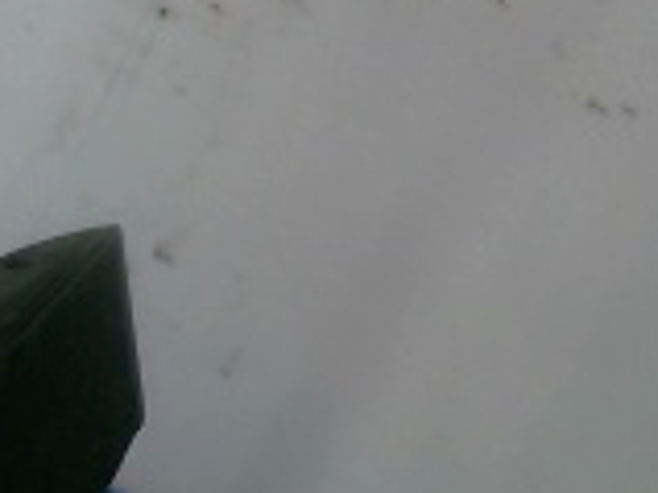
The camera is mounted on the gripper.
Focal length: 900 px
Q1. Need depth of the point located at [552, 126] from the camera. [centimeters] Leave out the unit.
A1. 26.9

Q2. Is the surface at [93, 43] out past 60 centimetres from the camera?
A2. no

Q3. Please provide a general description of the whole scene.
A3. The view is mostly filled by a plain, pale grey surface with a few scattered dark marks. A very dark, angular object with a slightly greenish tint occupies the lower left, and a small trace of blue is visible beneath it at the bottom edge. The image is blurry and contains little else.

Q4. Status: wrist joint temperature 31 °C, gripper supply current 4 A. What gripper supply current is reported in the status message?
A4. The reported gripper supply current is 4 A.

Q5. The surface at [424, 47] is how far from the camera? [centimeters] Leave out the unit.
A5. 27.3

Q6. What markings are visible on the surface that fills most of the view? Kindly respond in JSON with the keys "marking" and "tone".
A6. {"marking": "scattered small spots and faint smudges", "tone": "darker than the surface"}

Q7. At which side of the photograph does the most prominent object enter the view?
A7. It enters the view from the left side, in the lower part of the photograph.

